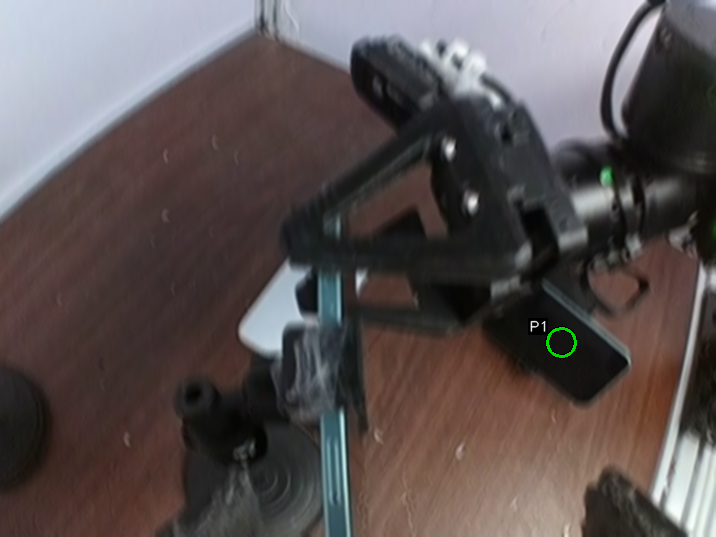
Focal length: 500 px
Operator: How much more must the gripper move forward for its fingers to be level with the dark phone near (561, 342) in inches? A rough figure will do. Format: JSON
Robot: {"value_in": 11}
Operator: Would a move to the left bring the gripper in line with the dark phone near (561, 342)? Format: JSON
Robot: {"value": false}
